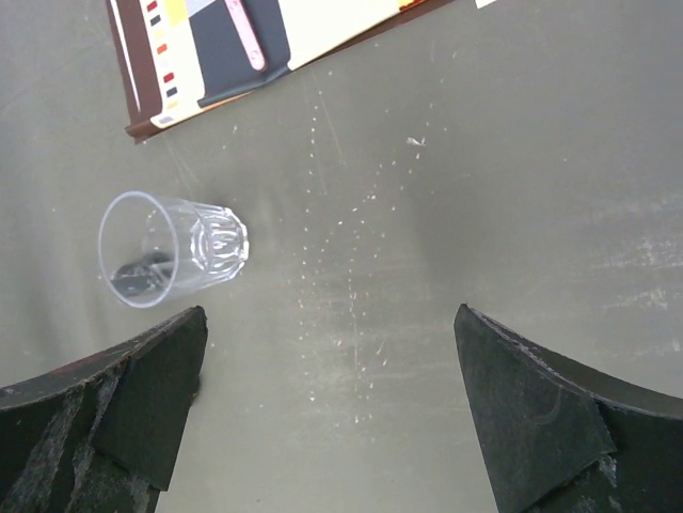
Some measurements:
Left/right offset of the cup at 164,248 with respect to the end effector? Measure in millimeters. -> 147 left
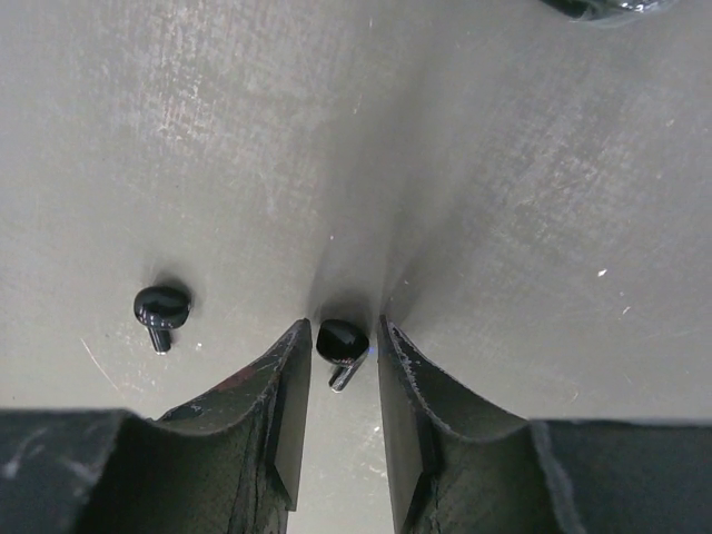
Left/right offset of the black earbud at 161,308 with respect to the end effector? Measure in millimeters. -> 63 left
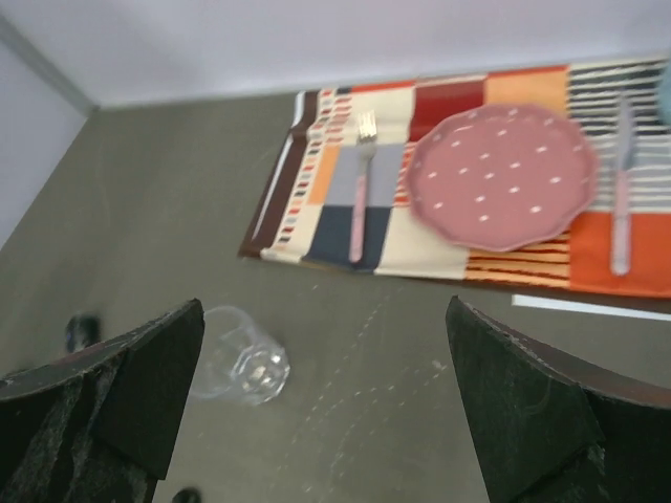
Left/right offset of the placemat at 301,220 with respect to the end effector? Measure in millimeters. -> 38 left
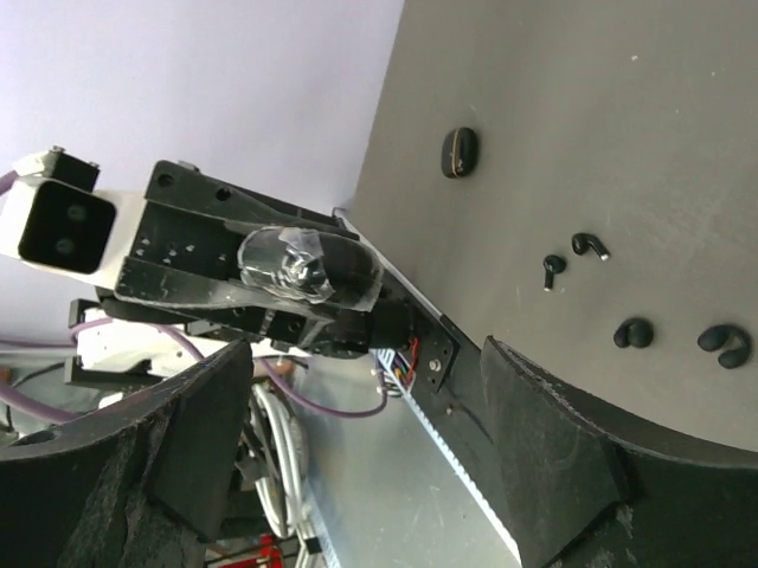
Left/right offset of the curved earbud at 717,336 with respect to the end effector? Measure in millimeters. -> 213 right
